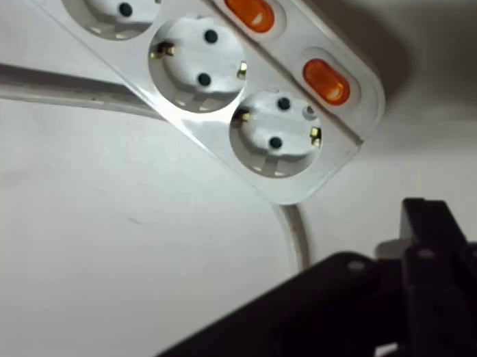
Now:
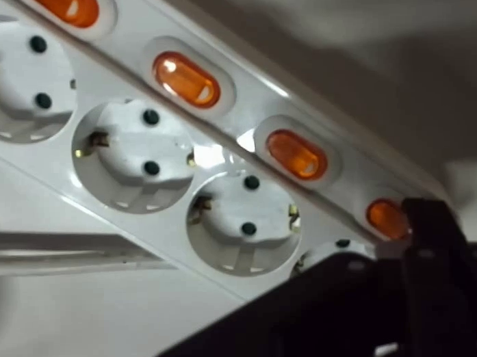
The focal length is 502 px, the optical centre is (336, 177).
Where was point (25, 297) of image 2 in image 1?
[3, 126]
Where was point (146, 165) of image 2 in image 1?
[121, 3]
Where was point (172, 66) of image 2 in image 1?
out of view
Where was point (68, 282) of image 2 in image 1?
[43, 116]
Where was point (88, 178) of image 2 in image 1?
[68, 0]
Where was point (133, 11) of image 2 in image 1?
out of view
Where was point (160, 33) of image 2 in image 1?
out of view
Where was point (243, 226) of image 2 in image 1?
[201, 74]
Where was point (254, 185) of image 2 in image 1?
[214, 38]
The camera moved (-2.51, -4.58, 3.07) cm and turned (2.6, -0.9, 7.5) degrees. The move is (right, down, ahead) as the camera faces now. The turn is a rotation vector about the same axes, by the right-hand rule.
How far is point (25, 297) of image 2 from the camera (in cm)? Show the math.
In image 1: (3, 126)
Lens distortion: small
With the camera's turn undone = (3, 126) rotated by (-2.6, 0.9, -7.5) degrees = (12, 192)
Parallax in y = 192 - 297 = -105 px
Pixels from centre = 192 - 177 = 15 px
Depth = (focal length * move down - pixels from centre * move ahead) / parallax = (502 * (-4.58) - 15 * 3.07) / (-105) = (-2299.16 - 46.05) / (-105) = -2345.21 / (-105) = 22.3 cm
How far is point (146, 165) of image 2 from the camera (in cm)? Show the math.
In image 1: (121, 3)
Lens distortion: small
With the camera's turn undone = (121, 3) rotated by (-2.6, 0.9, -7.5) degrees = (114, 57)
Parallax in y = 57 - 165 = -108 px
Pixels from centre = 57 - 177 = -120 px
Depth = (focal length * move down - pixels from centre * move ahead) / parallax = (502 * (-4.58) - (-120) * 3.07) / (-108) = (-2299.16 - (-368.4)) / (-108) = -1930.76 / (-108) = 17.9 cm
